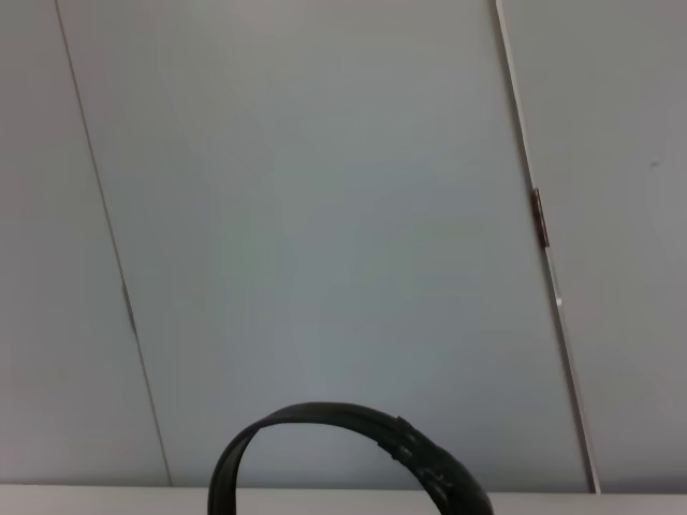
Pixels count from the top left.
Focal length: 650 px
[request] Seen from the camera, which is farther off, the spot at pixel (367, 132) or the spot at pixel (105, 184)?
[reply] The spot at pixel (105, 184)
[request] The spot at pixel (289, 106) and the spot at pixel (613, 241): which of them is farther from the lens?
[reply] The spot at pixel (289, 106)
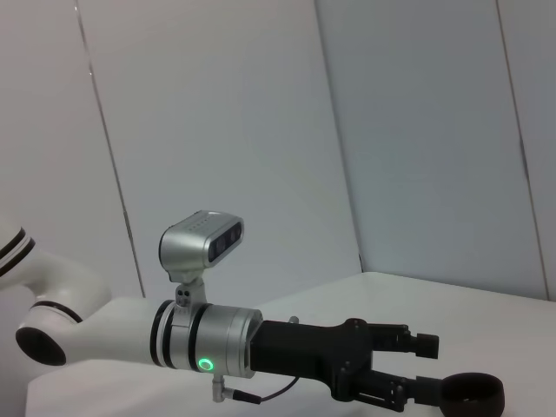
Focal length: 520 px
[request] Seen from the camera, which is farther off, the spot at pixel (413, 333) or the spot at pixel (314, 258)?
[reply] The spot at pixel (314, 258)
[request] The spot at pixel (345, 265) and the spot at pixel (425, 172): which of them is farther from the lens?
[reply] The spot at pixel (345, 265)
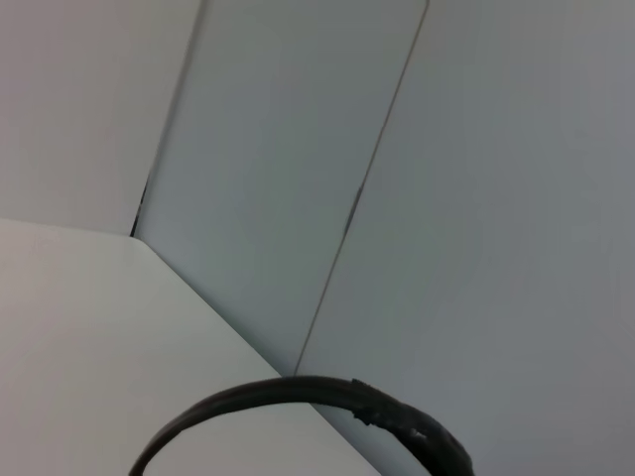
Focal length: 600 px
[request] Seen from the camera, which is farther off, the spot at pixel (377, 240) or the spot at pixel (75, 281)?
[reply] The spot at pixel (75, 281)
[request] The spot at pixel (30, 139) and the spot at pixel (619, 276): which of them is farther from the lens?
[reply] The spot at pixel (30, 139)
